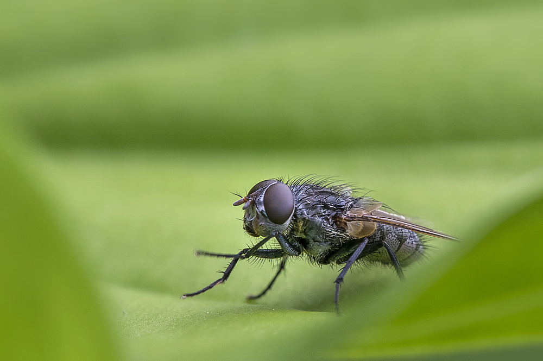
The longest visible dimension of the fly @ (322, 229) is 0.4 inches.
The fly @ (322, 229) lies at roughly 1.2 inches from the camera.
